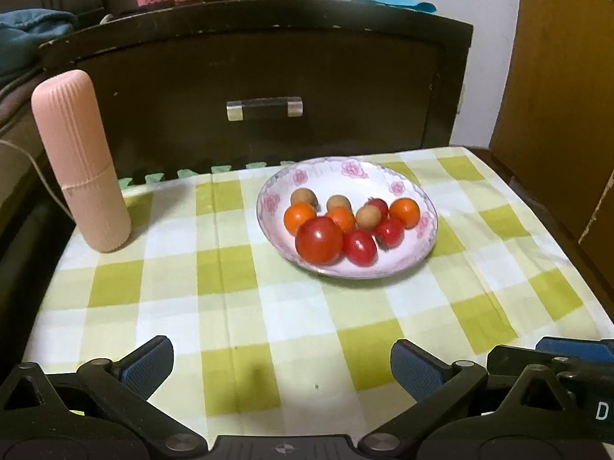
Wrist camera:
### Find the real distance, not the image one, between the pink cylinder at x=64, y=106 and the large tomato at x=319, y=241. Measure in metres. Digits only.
0.238

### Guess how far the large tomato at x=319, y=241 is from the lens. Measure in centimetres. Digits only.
28.1

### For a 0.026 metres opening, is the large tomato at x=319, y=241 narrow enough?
no

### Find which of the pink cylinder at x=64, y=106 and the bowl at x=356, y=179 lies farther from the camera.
bowl

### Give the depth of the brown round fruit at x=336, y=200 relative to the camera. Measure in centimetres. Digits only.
33.4

